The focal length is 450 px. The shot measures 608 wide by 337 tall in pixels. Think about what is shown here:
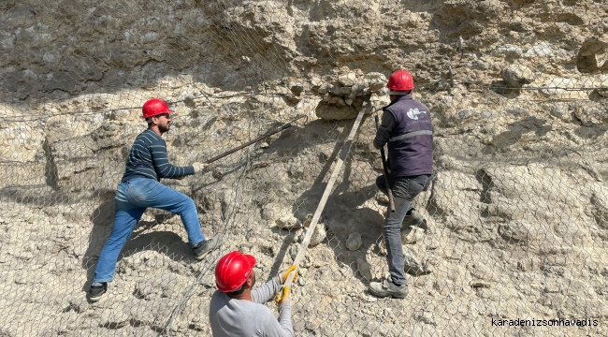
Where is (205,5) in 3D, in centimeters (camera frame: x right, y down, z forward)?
(-133, -220, 608)

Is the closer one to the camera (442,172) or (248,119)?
(442,172)

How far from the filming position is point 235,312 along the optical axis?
245 centimetres

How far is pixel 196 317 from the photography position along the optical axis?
3734mm

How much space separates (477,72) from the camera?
488 centimetres

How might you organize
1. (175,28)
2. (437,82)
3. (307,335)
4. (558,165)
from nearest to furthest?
1. (307,335)
2. (558,165)
3. (437,82)
4. (175,28)

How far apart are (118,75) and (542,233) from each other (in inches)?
219

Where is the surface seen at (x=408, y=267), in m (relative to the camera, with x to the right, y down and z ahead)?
(0.87, 0.82, 3.76)

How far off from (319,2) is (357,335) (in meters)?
3.96

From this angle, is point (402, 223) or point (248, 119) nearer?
point (402, 223)

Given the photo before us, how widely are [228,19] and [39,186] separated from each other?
3.10 meters

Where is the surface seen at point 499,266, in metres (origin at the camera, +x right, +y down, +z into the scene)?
(1.60, 0.80, 3.69)

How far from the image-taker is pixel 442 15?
5.11 meters

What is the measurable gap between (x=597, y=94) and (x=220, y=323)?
4.24 m

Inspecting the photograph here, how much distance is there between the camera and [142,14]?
20.7 feet

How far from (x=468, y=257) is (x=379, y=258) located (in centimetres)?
74

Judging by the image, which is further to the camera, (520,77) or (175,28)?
(175,28)

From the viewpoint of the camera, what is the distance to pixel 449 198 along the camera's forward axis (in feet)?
13.5

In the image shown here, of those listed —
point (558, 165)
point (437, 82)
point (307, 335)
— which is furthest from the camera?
point (437, 82)

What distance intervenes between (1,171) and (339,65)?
4383 millimetres

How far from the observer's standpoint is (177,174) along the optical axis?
13.4 feet

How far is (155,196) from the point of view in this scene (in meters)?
3.99

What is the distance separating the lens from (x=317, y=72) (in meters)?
5.54
